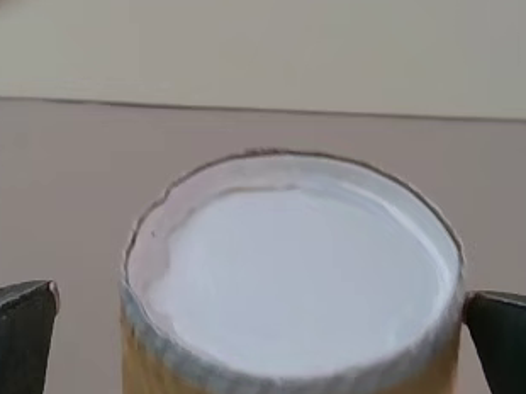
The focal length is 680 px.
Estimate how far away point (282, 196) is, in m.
0.109
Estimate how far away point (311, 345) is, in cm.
8.5
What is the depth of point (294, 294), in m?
0.092
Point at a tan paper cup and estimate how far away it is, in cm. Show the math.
Pixel: (292, 281)
Opposite edges: (124, 372), (453, 372)
Apparent span = 453 - 124 = 329 px
True span: about 4.6 cm
Depth = focal length * true span / apparent span = 680 * 4.6 / 329 = 9.5 cm
